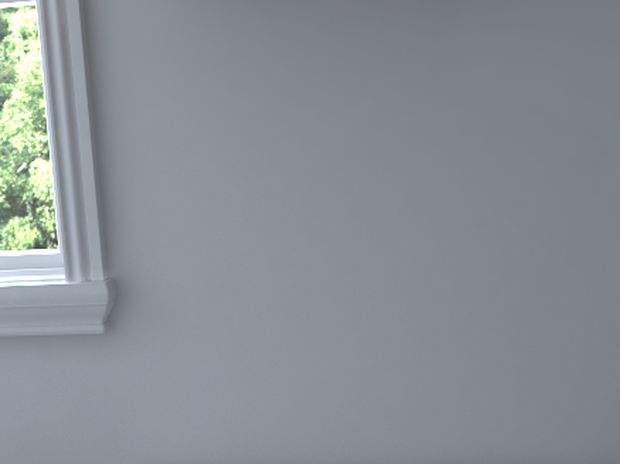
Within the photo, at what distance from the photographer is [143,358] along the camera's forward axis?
227 cm

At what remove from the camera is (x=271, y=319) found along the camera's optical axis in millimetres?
2224

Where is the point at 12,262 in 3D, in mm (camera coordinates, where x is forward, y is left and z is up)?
(2316, 558, -57)

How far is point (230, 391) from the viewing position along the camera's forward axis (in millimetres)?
2252

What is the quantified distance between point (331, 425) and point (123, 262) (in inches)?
18.6

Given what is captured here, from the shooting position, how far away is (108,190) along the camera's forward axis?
7.32 feet

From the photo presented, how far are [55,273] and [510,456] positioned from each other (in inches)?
34.5

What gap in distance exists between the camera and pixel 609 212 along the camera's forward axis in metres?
2.12

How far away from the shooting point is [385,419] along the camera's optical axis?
2222 millimetres

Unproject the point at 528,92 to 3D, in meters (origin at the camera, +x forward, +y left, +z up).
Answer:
(2.11, -0.36, 0.23)

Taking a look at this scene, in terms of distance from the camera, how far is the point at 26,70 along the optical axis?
1422 cm

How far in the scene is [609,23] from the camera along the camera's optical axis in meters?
2.07

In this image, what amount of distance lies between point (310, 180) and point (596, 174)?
0.47 metres

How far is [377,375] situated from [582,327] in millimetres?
357

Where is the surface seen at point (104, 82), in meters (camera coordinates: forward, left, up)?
(2.20, 0.36, 0.26)

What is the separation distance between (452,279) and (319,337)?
0.83 ft

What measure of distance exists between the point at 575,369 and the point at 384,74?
60 cm

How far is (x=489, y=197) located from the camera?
2140 mm
